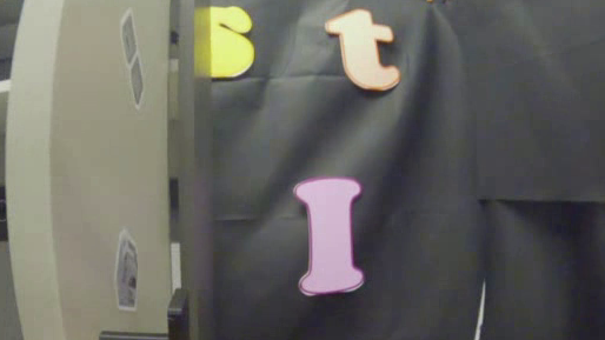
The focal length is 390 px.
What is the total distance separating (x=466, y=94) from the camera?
106.1 cm

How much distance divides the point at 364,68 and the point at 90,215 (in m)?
0.98

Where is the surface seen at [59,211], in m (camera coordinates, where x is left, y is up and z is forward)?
(0.071, -0.012, 0.094)

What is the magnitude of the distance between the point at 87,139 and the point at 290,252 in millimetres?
816

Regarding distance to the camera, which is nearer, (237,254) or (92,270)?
(92,270)

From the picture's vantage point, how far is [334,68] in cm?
99.0

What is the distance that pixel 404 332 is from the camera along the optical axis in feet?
3.11

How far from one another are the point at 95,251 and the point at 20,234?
0.04 metres

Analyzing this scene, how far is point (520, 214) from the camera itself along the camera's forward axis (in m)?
0.86

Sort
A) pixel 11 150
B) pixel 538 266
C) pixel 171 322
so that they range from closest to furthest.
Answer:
pixel 11 150
pixel 171 322
pixel 538 266

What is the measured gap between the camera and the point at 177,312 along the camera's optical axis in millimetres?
111

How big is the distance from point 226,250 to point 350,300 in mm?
358

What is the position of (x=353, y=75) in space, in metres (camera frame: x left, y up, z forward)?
(-0.146, 0.290, 0.996)

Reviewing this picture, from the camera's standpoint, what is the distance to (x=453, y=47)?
1084 mm

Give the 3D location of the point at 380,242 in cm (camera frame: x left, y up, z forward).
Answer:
(-21.0, -20.7, 95.9)

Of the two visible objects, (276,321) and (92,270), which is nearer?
(92,270)

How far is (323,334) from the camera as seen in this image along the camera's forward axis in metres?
0.90

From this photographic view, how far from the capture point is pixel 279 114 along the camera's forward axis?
3.080 feet

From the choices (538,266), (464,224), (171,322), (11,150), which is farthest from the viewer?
(464,224)

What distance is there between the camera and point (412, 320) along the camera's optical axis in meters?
0.95

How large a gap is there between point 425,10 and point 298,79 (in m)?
0.56

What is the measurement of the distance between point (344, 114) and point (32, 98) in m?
0.92

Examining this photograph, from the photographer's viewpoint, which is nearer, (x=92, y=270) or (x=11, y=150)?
(x=11, y=150)
